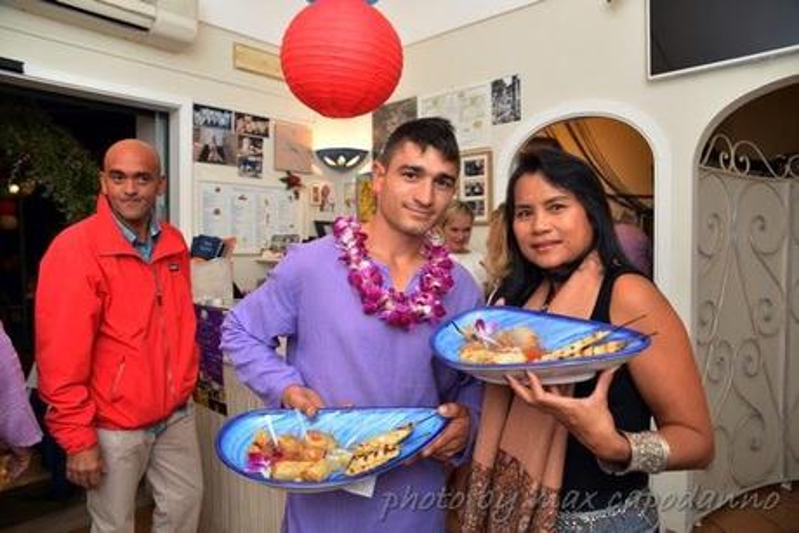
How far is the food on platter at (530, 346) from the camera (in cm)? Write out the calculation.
Opposite edges: (463, 344), (625, 344)
Physical size ≈ 26.9 cm
Apparent size = 625 − 463 = 162 px
Focal length ≈ 560 px
Depth = focal length × physical size / apparent size = 560 × 26.9 / 162 = 93.0 cm
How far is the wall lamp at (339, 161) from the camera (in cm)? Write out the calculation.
Opposite edges: (315, 153), (369, 153)
Physical size ≈ 37.1 cm
Apparent size = 369 − 315 = 54 px
Depth = focal length × physical size / apparent size = 560 × 37.1 / 54 = 384.7 cm
